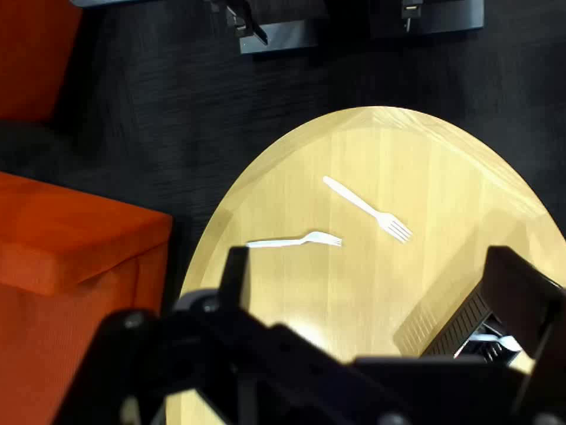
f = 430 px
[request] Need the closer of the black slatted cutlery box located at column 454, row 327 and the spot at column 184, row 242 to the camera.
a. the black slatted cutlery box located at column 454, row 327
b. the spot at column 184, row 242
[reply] a.
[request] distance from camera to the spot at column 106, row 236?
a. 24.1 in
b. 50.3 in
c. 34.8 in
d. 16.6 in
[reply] c.
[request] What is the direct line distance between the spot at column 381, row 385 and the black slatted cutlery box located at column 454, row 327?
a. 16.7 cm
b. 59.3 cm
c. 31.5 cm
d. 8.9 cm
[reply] b.
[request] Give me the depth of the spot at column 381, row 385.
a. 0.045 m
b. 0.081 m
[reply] b.
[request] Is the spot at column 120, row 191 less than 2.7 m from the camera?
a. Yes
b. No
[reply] a.
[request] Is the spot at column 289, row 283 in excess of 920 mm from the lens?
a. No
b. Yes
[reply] a.
